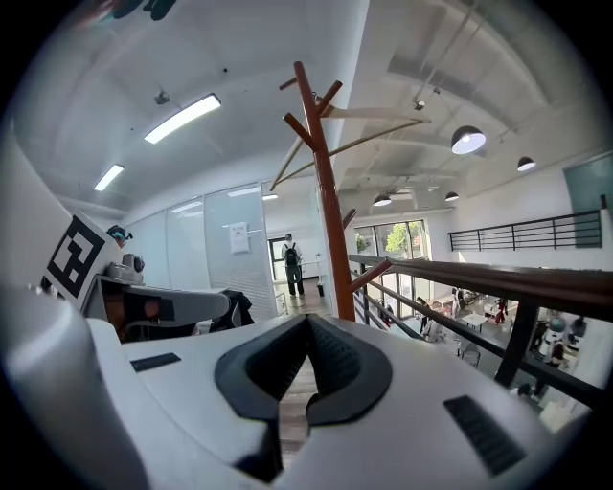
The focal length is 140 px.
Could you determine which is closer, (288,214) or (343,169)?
(343,169)

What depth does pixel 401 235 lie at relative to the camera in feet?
16.772

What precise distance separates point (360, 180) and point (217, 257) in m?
4.536

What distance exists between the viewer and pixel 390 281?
507.4 centimetres

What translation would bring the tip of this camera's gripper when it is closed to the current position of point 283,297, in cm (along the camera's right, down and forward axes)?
(-48.3, 100.3, 261.3)

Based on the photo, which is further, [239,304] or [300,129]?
[239,304]

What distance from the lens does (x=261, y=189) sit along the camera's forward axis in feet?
7.411

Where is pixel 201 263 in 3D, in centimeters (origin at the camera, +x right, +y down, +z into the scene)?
(-188.4, 36.0, 221.9)

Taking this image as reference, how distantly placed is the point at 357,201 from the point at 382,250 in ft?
6.837

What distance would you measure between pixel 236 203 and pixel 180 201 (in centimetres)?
134.7

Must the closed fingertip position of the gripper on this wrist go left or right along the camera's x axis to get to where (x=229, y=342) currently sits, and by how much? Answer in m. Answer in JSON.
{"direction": "left", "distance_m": 0.035}

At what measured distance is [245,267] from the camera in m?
2.214

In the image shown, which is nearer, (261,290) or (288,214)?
(261,290)

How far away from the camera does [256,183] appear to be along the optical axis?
225.8 cm

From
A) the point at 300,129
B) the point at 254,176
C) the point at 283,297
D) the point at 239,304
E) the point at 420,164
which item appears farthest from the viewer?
the point at 420,164

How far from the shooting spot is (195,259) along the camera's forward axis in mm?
2223

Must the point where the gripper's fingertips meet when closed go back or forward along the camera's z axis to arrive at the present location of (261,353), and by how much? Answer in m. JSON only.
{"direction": "back", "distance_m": 0.047}

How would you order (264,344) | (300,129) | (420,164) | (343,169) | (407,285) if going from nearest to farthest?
1. (264,344)
2. (300,129)
3. (343,169)
4. (420,164)
5. (407,285)

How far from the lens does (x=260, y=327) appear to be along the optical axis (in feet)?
0.266

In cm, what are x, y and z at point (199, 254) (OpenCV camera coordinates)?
(-192.6, 19.1, 222.6)

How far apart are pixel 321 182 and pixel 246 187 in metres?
2.405

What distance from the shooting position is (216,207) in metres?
2.251

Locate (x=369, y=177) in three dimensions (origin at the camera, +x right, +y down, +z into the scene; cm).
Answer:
(196.2, -211.6, 421.5)

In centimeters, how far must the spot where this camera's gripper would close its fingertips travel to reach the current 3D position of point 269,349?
4.5

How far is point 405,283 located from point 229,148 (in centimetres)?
696.2

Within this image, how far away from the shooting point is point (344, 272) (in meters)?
0.256

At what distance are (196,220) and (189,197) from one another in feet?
1.788
